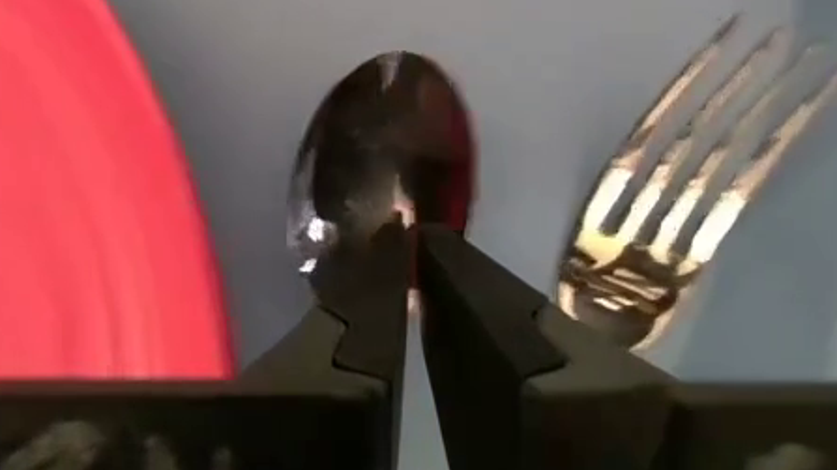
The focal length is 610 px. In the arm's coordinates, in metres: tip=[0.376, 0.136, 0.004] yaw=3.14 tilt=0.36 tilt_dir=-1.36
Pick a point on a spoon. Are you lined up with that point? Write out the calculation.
Spoon: at (390, 158)
Going straight down, the gripper lands at: (418, 247)
Gap right in the image ≈ -0.005 m
Gap up in the image ≈ 0.017 m
Image right, in the arm's axes = (cos(yaw), sin(yaw)) = (cos(3.14), sin(3.14)) = (-1.000, 0.002)
Image up, in the arm's axes = (-sin(yaw), cos(yaw)) = (-0.002, -1.000)
Move = gap right × image right + gap up × image up = -0.005 × (-1.000, 0.002) + 0.017 × (-0.002, -1.000) = (0.005, -0.017) m
Target = tip + move = (0.376, 0.136) + (0.005, -0.017) = (0.381, 0.119) m
Distance to move = √(0.005² + (-0.017)²) = 0.018 m
Lined up (within 0.02 m)? 0.018 < 0.02, so yes
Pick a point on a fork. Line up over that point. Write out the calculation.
Fork: at (691, 186)
Going straight down, the gripper lands at: (418, 247)
Gap right in the image ≈ 0.050 m
Gap up in the image ≈ 0.012 m
Image right, in the arm's axes = (cos(yaw), sin(yaw)) = (cos(3.14), sin(3.14)) = (-1.000, 0.002)
Image up, in the arm's axes = (-sin(yaw), cos(yaw)) = (-0.002, -1.000)
Move = gap right × image right + gap up × image up = 0.050 × (-1.000, 0.002) + 0.012 × (-0.002, -1.000) = (-0.050, -0.012) m
Target = tip + move = (0.376, 0.136) + (-0.050, -0.012) = (0.326, 0.124) m
Distance to move = √((-0.050)² + (-0.012)²) = 0.051 m
Already lined up (within 0.02 m)? 0.051 ≥ 0.02, so no
